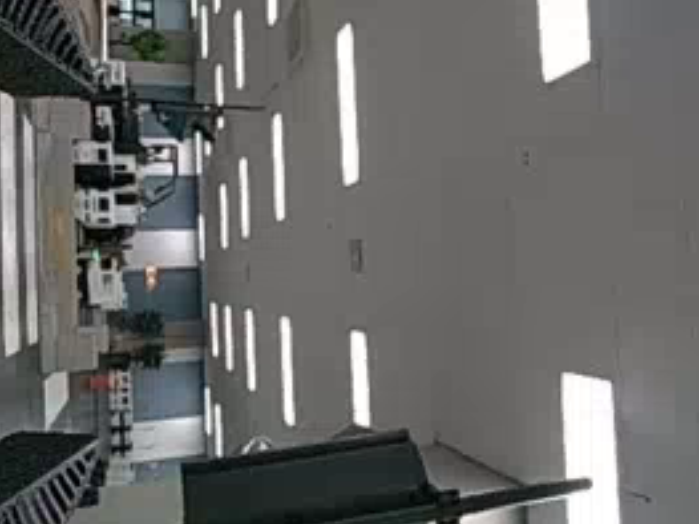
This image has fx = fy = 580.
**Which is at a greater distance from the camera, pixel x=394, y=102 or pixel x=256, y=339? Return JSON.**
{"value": "pixel x=256, y=339"}

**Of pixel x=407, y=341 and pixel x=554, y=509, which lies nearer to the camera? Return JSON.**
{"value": "pixel x=554, y=509"}

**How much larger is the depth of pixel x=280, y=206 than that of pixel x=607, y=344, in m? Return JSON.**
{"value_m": 4.69}

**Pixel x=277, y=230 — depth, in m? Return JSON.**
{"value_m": 6.97}

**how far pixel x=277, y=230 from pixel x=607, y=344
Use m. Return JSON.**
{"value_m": 5.20}

